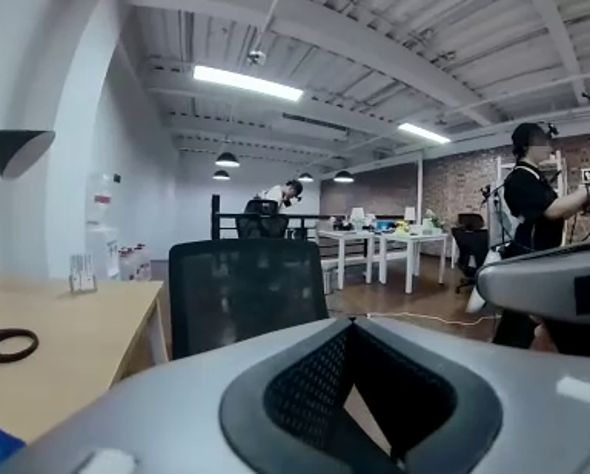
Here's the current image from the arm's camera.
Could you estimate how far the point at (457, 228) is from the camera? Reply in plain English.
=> The point at (457, 228) has a depth from the camera of 2412 mm.
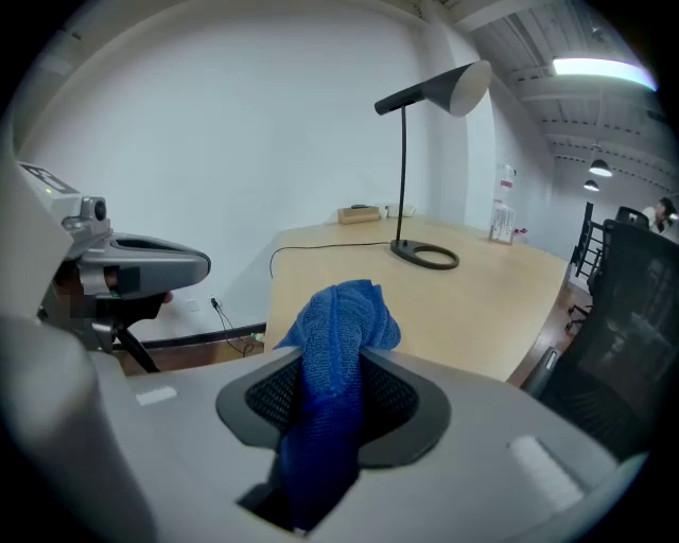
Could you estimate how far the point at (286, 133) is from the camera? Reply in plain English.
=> The point at (286, 133) has a depth from the camera of 727 mm.
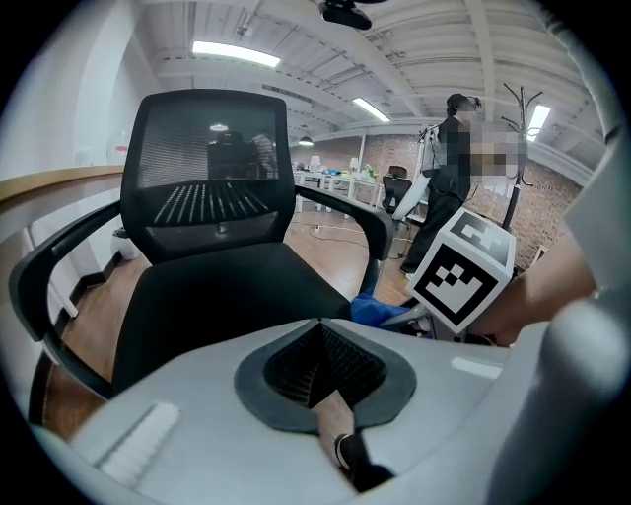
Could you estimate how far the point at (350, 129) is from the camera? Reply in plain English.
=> The point at (350, 129) has a depth from the camera of 4323 mm.
